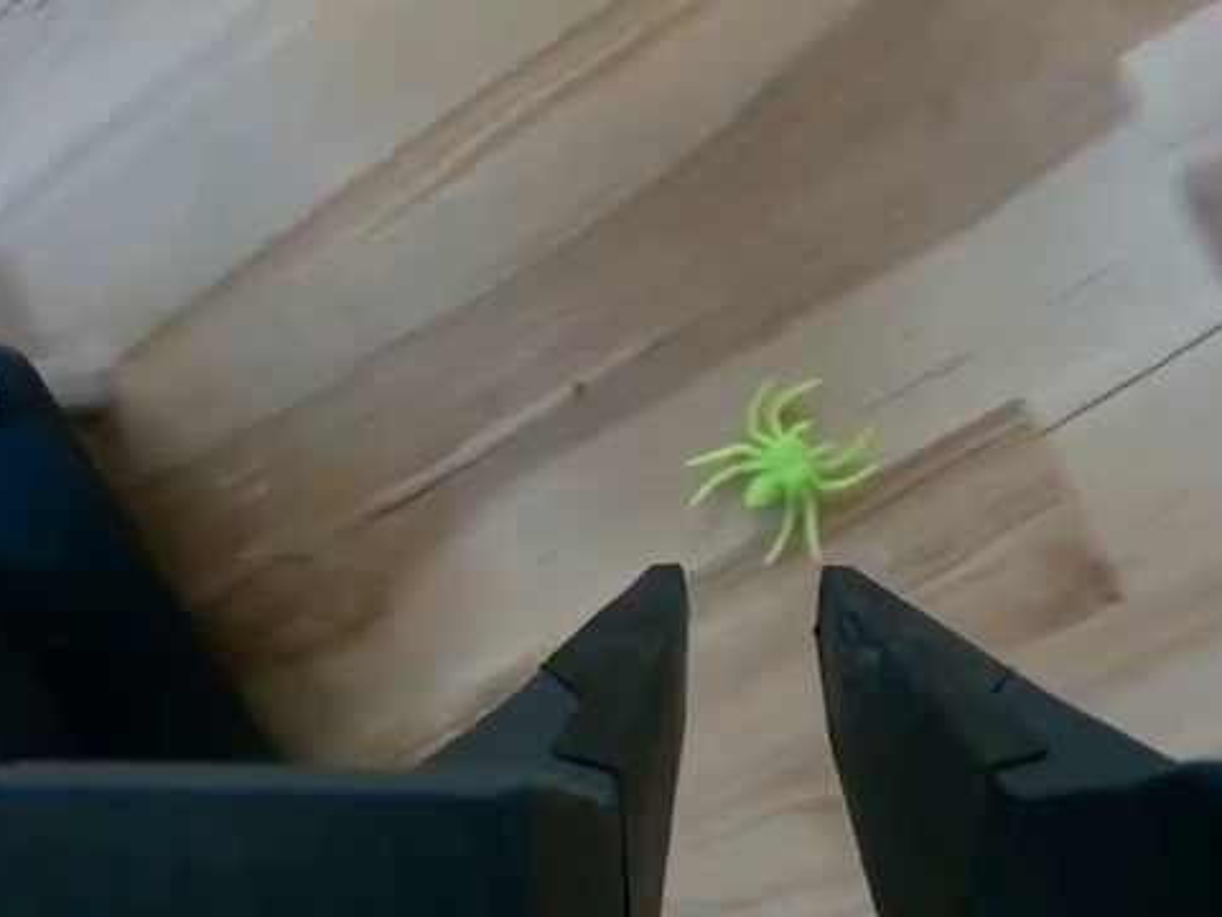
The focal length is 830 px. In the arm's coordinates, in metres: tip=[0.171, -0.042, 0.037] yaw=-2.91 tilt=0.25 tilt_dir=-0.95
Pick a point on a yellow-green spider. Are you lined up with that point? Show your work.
Yellow-green spider: at (795, 472)
Spot straight below the gripper: (763, 529)
Offset right in the image ≈ 0.007 m
Offset up in the image ≈ 0.012 m
Image right, in the arm's axes = (cos(yaw), sin(yaw)) = (cos(-2.91), sin(-2.91)) = (-0.973, -0.230)
Image up, in the arm's axes = (-sin(yaw), cos(yaw)) = (0.230, -0.973)
Move = offset right * image right + offset up * image up = 0.007 * (-0.973, -0.230) + 0.012 * (0.230, -0.973) = (-0.004, -0.013) m
Goal = tip + move = (0.171, -0.042) + (-0.004, -0.013) = (0.167, -0.055) m
Distance to move = sqrt((-0.004)^2 + (-0.013)^2) = 0.014 m
Lined up (within 0.02 m)? 0.014 < 0.02, so yes
